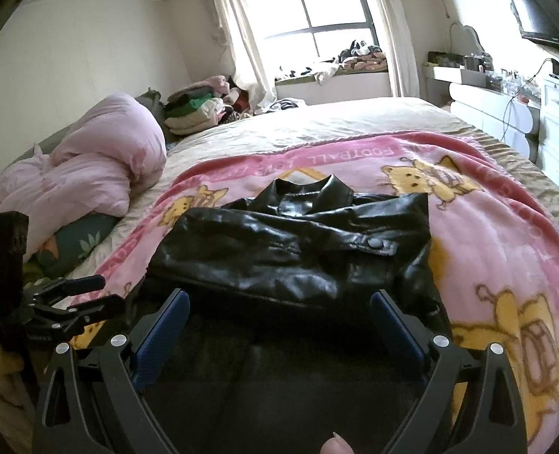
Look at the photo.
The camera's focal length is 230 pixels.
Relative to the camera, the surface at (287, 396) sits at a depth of 16 cm.
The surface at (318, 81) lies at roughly 227 cm from the camera.
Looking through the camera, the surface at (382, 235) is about 26 cm away.
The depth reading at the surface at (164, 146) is 90 cm.
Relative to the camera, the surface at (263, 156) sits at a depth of 74 cm.
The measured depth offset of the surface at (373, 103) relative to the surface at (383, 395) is 104 cm.
